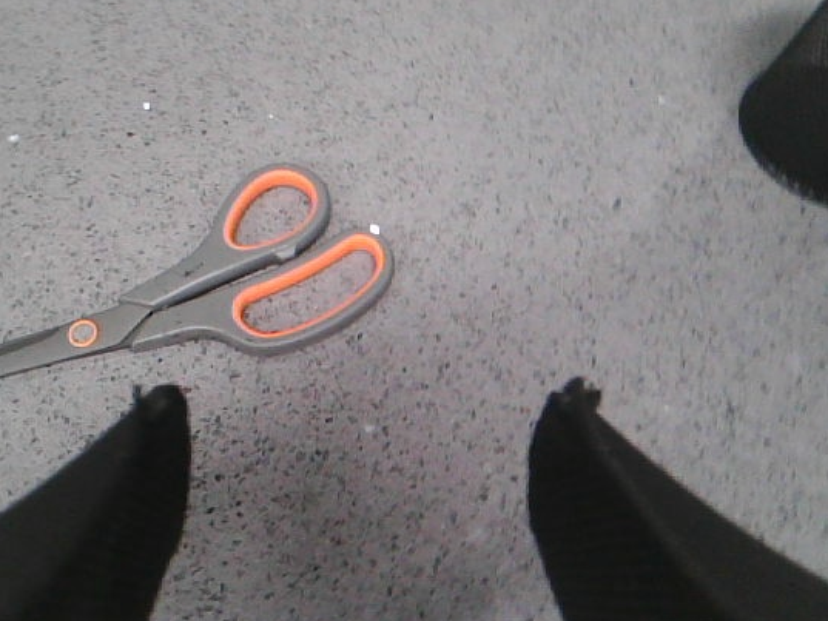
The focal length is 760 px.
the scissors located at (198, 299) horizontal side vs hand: left
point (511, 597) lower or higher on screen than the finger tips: lower
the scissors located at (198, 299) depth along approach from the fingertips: 17.0 cm
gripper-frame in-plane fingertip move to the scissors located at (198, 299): left 6.3 cm, down 5.8 cm
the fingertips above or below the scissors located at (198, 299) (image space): below
